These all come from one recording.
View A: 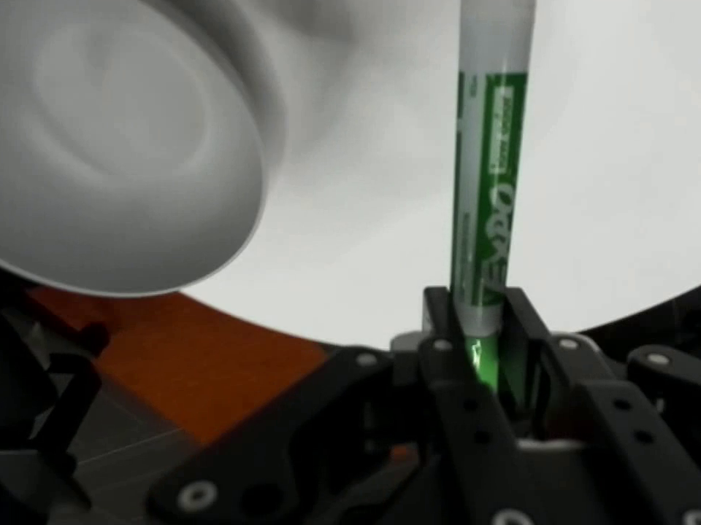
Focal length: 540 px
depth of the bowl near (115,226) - 326 mm.
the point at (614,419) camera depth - 91 mm.
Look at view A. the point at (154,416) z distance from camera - 1769 mm.
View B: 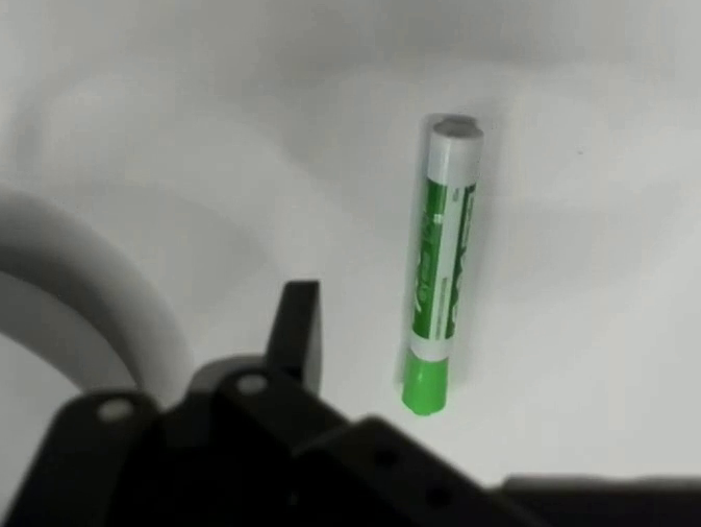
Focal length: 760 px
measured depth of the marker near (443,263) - 283 mm.
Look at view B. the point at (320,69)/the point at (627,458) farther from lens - The point at (627,458).
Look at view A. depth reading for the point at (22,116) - 294 mm.
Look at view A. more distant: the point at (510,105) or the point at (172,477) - The point at (510,105).
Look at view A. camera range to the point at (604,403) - 95 mm.
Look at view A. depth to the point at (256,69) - 295 mm.
